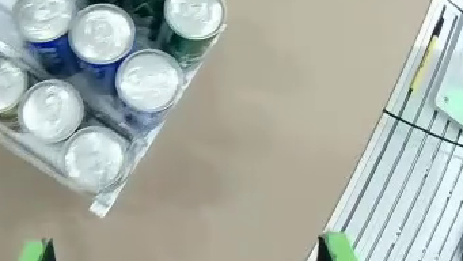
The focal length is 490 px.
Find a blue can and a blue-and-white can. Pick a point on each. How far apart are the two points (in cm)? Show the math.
Blue can: at (102, 29), depth ≈ 39.4 cm
Blue-and-white can: at (151, 75), depth ≈ 39.1 cm
Offset across the image ≈ 5.6 cm
Depth offset = 39.4 - 39.1 = 0.3 cm
Distance = √(offset across the image² + depth offset²) = √(5.6² + 0.3²) = 5.6 cm
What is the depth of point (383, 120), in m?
0.713
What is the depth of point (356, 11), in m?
0.590
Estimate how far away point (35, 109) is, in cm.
38.9
